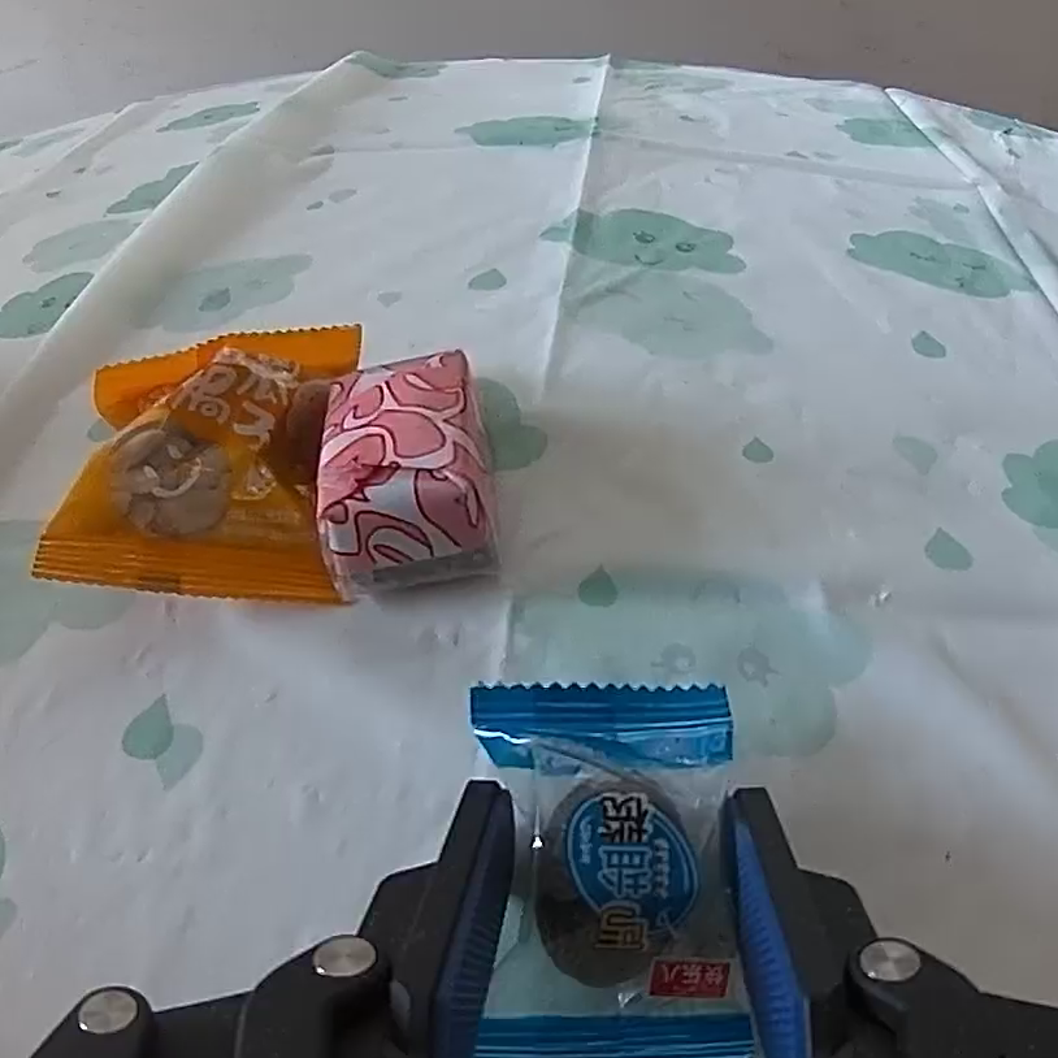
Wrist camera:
1. If the pink packet at pixel (x=404, y=480) were picked up and set down at the orange packet at pixel (x=196, y=480), which way would it have moved across the image: left or right?
left
2. Would you say the pink packet at pixel (x=404, y=480) is narrower than 0.62 inches? Reply YES or NO.
NO.
3. which way does the pink packet at pixel (x=404, y=480) need to move to get to the blue cookie packet at pixel (x=612, y=870)? left or right?
right
4. Which vertical direction in the frame gets the orange packet at pixel (x=196, y=480) over to the blue cookie packet at pixel (x=612, y=870)?
down
